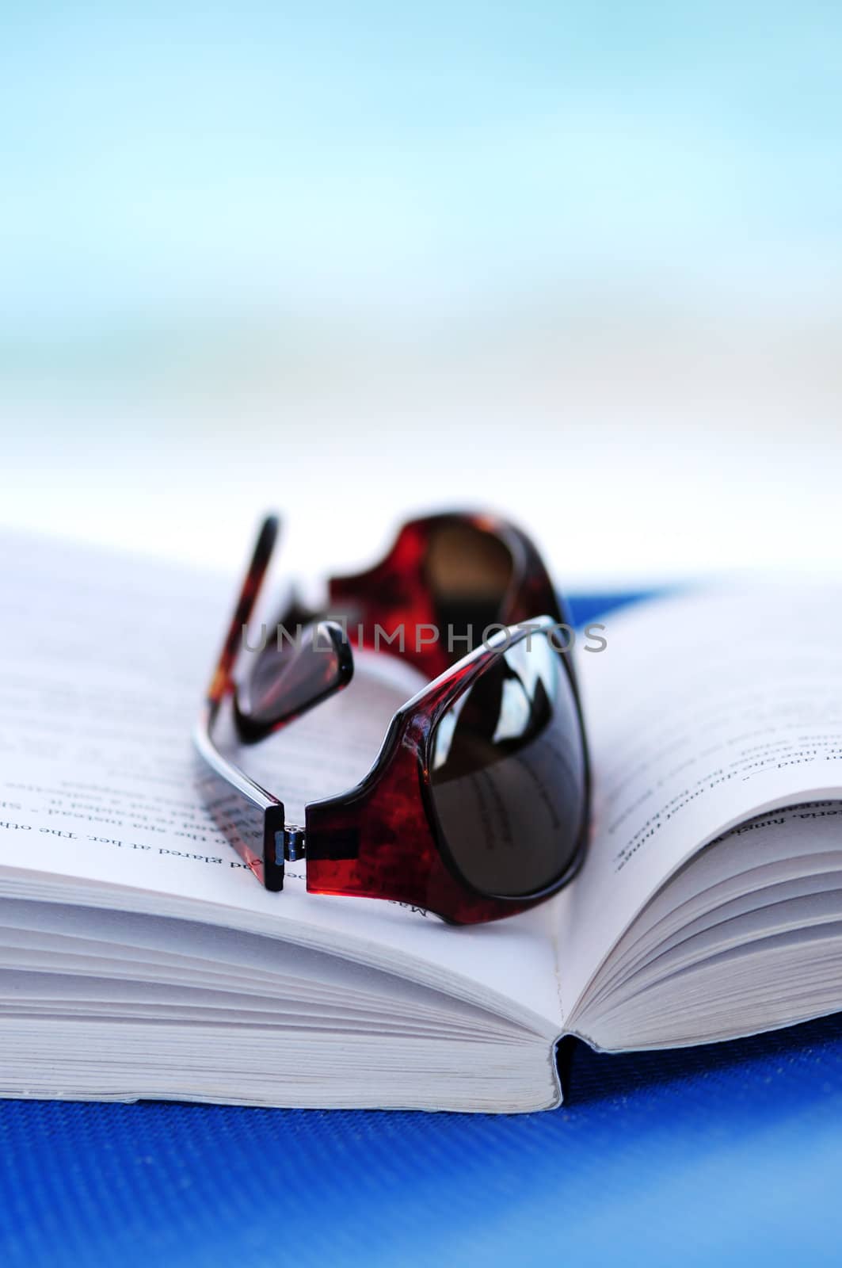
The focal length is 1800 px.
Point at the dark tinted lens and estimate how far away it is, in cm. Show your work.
Position in the image: (511, 773)
Edge pixels: (504, 895), (521, 639)
Span in pixels = sqrt((521 - 504)^2 + (895 - 639)^2) = 257 px
Real span ≈ 4.9 cm
Distance = focal length * real span / span in pixels = 1800 * 4.9 / 257 = 34.3 cm
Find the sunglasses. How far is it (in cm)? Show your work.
Position in the image: (439, 750)
Edge pixels: (405, 525), (435, 913)
Span in pixels = sqrt((435 - 405)^2 + (913 - 525)^2) = 389 px
Real span ≈ 7.5 cm
Distance = focal length * real span / span in pixels = 1800 * 7.5 / 389 = 34.7 cm
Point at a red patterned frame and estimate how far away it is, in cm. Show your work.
Position in the image: (397, 779)
Edge pixels: (348, 893), (451, 513)
Span in pixels = sqrt((451 - 348)^2 + (893 - 513)^2) = 394 px
Real span ≈ 7.1 cm
Distance = focal length * real span / span in pixels = 1800 * 7.1 / 394 = 32.4 cm
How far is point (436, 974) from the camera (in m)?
0.30
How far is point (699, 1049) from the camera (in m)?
0.31
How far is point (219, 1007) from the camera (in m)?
0.30
